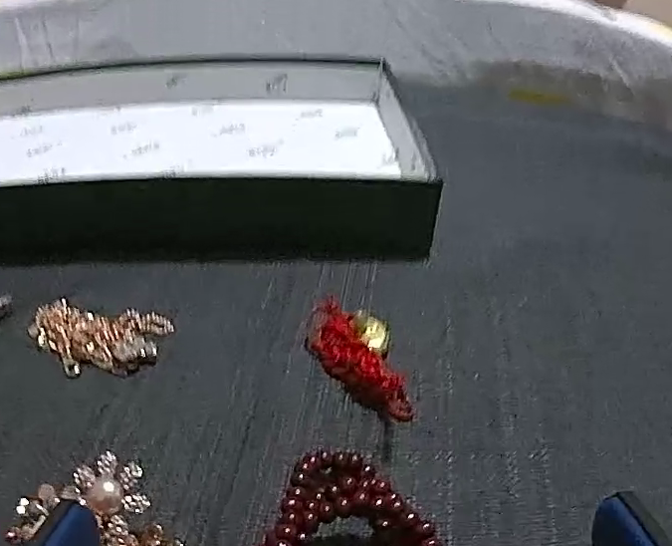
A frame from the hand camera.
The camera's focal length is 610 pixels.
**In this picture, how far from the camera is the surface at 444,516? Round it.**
About 16 centimeters.

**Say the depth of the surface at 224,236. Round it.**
About 26 centimeters.

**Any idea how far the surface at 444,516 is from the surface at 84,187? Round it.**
About 19 centimeters.

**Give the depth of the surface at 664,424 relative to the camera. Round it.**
About 19 centimeters.

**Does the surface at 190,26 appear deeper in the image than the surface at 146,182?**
Yep.

